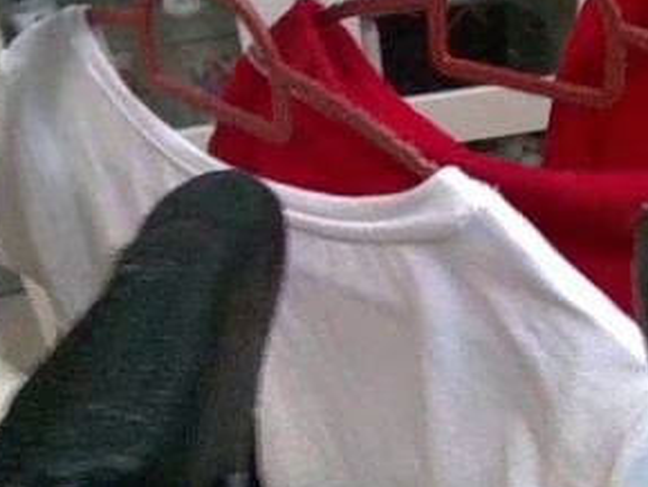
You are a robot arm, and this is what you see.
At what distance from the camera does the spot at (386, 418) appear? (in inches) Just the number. 12.7
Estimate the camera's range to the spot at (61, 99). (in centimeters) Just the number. 37.8
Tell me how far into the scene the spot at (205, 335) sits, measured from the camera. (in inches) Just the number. 2.8
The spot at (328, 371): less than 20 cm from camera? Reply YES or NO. NO
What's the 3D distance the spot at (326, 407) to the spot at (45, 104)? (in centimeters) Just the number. 17.2
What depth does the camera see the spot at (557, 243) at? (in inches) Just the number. 12.6
